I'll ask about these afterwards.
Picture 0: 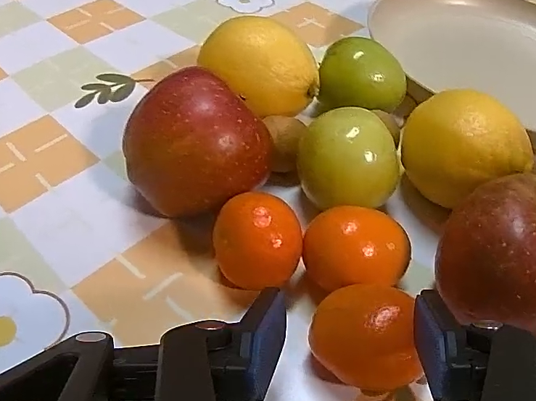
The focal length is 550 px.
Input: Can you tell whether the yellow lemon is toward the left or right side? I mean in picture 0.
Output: right
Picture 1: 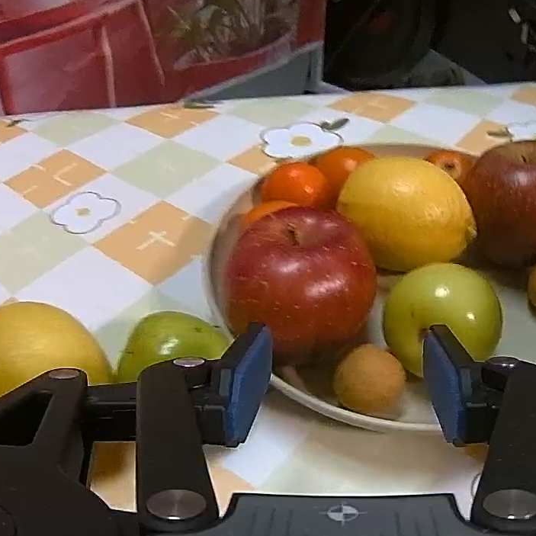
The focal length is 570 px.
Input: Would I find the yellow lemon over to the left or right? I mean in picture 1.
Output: left
